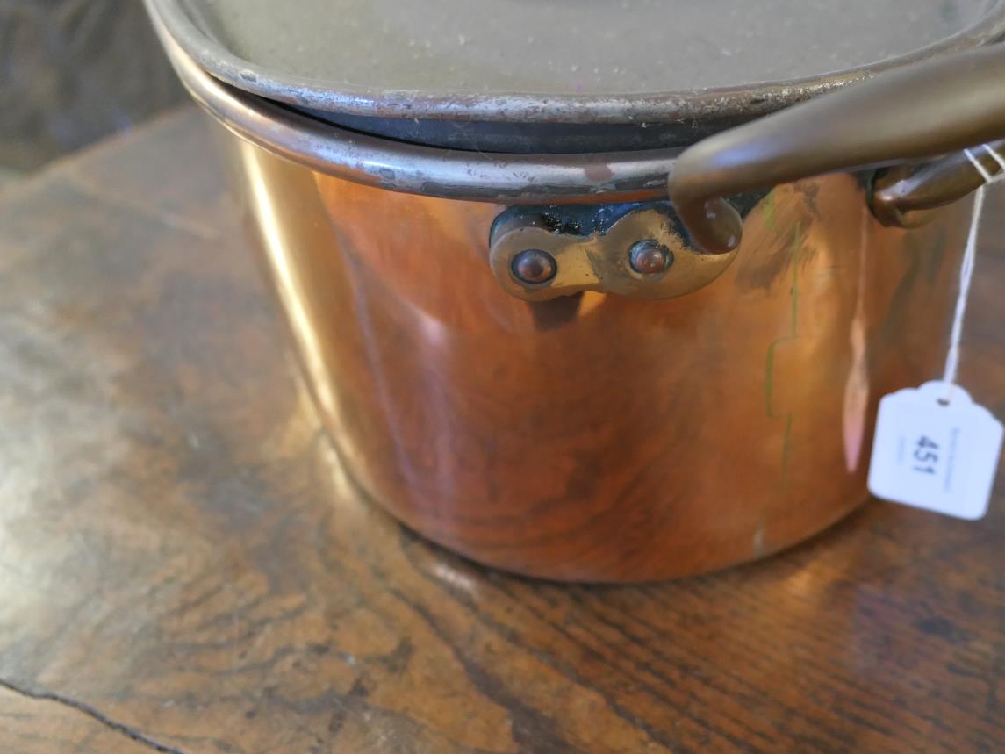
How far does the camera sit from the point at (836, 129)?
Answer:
around 35.7 cm
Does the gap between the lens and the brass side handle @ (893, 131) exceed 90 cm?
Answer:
no
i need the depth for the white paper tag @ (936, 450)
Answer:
around 47.6 cm
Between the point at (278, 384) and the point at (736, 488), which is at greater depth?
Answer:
the point at (278, 384)
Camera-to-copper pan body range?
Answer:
around 43.1 cm
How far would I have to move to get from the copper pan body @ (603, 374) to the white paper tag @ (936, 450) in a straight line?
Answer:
around 11.9 cm
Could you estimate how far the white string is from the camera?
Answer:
around 47.8 cm
